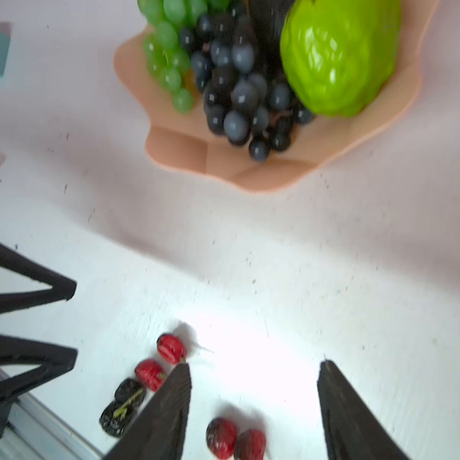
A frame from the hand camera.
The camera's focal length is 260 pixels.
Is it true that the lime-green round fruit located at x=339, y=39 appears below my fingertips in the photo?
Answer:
no
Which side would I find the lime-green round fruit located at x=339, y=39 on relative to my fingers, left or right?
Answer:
right
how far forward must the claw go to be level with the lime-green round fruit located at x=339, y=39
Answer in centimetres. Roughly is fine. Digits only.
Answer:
11
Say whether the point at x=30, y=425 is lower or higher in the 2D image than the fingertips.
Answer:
lower
